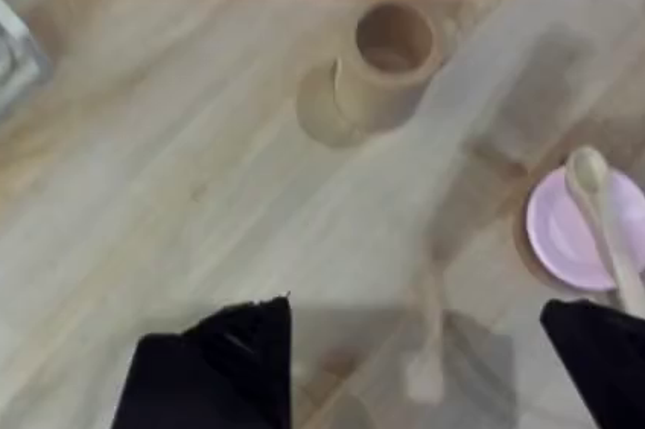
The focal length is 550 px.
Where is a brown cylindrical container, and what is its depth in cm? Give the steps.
Pixel: (393, 47)
Endpoints: (343, 38), (424, 88)
Size in the image = sqrt((424 - 343)**2 + (88 - 38)**2) = 95 px
Real size ~ 5.4 cm
Distance from the camera = focal length * real size / size in the image = 550 * 5.4 / 95 = 31.3 cm
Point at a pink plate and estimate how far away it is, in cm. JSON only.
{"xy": [559, 233], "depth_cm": 34.9}
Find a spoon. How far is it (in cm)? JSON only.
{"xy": [589, 172], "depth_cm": 34.4}
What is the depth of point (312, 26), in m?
0.374
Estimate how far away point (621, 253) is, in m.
0.336
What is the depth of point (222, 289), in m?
0.344
